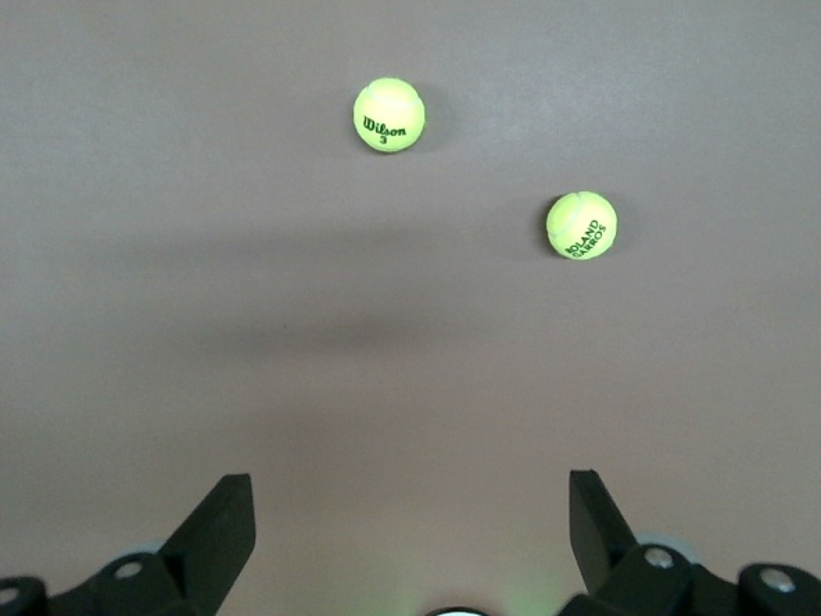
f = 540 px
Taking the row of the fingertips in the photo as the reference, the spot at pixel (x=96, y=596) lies below it.
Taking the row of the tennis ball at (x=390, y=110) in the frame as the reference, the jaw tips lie below it.
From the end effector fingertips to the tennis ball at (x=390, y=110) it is 39 cm.
